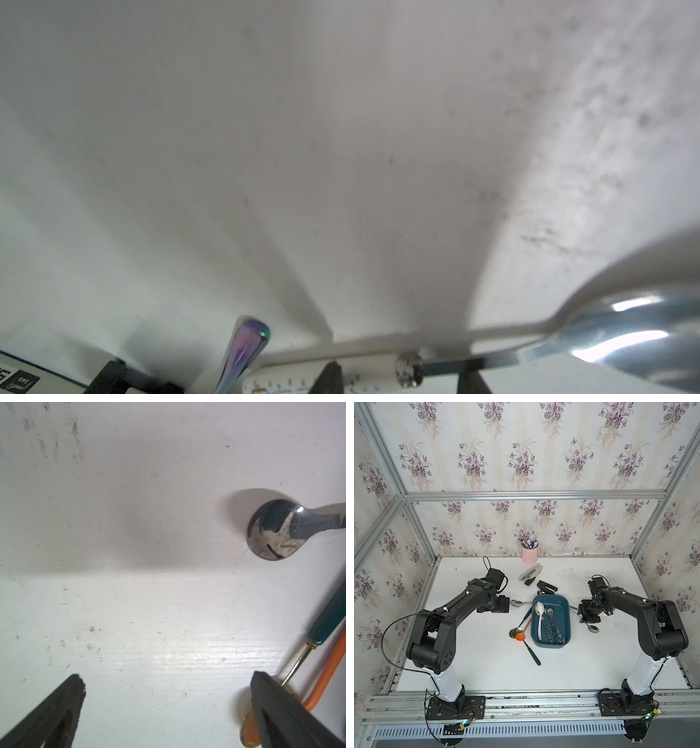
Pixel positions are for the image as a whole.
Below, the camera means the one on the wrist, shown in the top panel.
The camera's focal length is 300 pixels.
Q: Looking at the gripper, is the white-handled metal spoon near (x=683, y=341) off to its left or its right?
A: right
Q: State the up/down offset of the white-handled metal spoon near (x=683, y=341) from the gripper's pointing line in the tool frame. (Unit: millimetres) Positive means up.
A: +40
